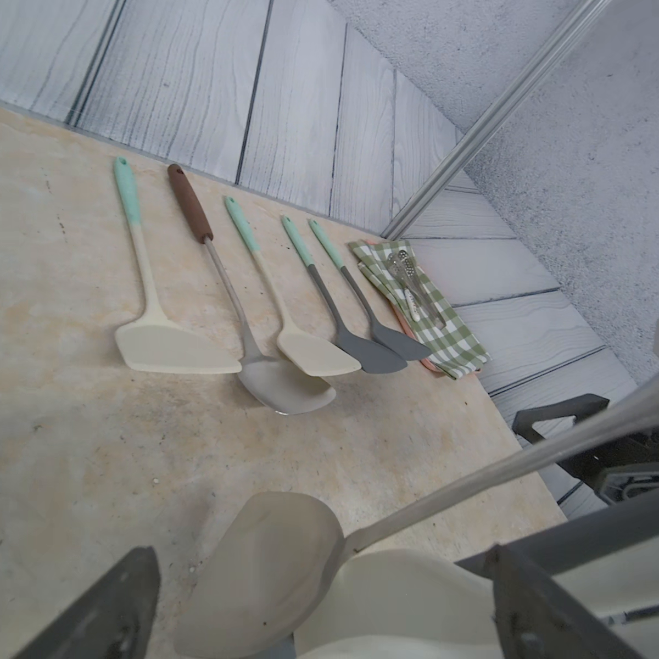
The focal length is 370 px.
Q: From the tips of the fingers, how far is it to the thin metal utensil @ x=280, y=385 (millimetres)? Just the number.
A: 282
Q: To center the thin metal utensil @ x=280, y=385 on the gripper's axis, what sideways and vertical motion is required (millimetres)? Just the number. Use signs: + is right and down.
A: [-33, 113]
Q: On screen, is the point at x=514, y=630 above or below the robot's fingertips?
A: below
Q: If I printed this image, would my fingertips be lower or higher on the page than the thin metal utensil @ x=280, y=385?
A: lower
